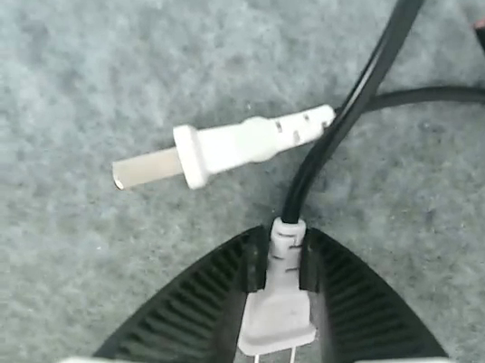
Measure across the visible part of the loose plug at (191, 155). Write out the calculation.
Real size ≈ 4.9 cm
Endpoints: (112, 167), (317, 138)
Size in the image = √((317 − 112)² + (167 − 138)²) = 207 px
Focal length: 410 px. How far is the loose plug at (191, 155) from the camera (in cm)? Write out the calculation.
Depth = focal length × real size / size in the image = 410 × 4.9 / 207 = 9.7 cm
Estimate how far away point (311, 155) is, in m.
0.11
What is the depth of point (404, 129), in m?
0.11
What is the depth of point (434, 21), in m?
0.10
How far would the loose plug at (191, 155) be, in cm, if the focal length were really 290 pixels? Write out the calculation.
Depth = focal length × real size / size in the image = 290 × 4.9 / 207 = 6.9 cm
